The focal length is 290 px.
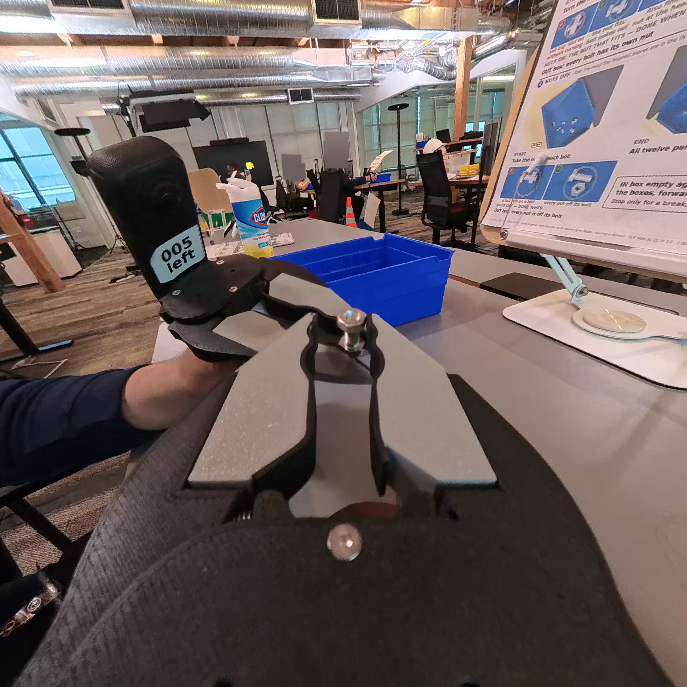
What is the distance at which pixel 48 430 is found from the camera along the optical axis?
0.269 meters

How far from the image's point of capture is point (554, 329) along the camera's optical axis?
39.4cm

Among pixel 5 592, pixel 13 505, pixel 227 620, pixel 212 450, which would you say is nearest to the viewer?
pixel 227 620

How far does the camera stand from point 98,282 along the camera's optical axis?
4.168 m

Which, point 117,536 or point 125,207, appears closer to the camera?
point 117,536

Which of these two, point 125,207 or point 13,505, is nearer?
point 125,207

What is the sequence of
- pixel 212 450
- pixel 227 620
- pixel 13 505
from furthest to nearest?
pixel 13 505 > pixel 212 450 > pixel 227 620

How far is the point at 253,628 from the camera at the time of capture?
40 millimetres

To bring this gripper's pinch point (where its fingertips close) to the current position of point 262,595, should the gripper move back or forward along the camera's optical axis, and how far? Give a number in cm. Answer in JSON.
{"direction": "back", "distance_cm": 10.9}

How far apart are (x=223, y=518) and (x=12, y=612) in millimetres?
397

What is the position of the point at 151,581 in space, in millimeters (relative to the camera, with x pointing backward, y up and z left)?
(-45, -37, 30)

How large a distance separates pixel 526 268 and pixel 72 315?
4.111 m

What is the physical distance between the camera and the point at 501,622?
0.041 m

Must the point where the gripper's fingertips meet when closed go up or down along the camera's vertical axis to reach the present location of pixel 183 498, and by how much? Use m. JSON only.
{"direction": "down", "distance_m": 0.047}

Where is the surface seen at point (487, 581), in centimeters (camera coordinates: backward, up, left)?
(-4.5, -3.7, -2.3)

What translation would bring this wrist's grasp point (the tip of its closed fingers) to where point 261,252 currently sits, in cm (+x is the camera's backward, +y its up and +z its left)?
(-67.5, 24.7, 23.6)

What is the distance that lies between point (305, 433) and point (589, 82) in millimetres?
452

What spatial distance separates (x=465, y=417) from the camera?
79mm

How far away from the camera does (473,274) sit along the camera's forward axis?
2.035 feet

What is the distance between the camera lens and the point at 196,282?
20.5 centimetres

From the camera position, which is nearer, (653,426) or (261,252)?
(653,426)

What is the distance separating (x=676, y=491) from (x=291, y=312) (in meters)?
0.299

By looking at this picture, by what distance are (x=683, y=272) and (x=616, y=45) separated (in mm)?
233

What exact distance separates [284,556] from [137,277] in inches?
200.00

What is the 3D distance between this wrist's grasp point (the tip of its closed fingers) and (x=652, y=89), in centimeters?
35.9

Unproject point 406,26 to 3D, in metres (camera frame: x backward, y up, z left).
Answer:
(-4.107, 4.520, -0.900)

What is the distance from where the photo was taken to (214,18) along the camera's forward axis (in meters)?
3.291
